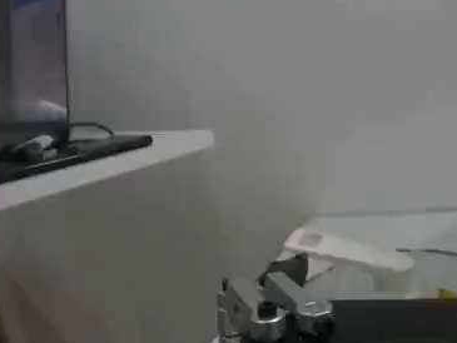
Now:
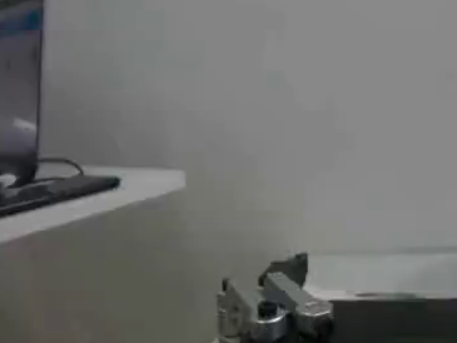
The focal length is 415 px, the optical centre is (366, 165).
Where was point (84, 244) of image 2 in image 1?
[116, 211]
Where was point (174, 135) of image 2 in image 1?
[198, 100]
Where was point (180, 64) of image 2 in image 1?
[200, 27]
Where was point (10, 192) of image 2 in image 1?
[48, 151]
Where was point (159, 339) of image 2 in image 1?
[193, 301]
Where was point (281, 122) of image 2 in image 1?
[303, 82]
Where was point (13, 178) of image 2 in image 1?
[49, 139]
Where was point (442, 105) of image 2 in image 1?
out of view
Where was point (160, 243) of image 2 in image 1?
[189, 208]
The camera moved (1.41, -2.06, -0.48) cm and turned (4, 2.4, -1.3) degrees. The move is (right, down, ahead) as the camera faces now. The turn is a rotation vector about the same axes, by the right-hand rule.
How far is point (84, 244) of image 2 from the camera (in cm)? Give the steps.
Same point in image 1: (116, 211)
Lens distortion: small
Corrected for the turn = (116, 211) rotated by (-4, -2.4, 1.3) degrees = (88, 236)
Shift in y = 236 − 244 = -8 px, too small to triangulate
Depth ≈ 88.7 cm
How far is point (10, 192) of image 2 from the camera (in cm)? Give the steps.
Same point in image 1: (48, 151)
Lens distortion: too large to triangulate
Depth ≈ 44.0 cm
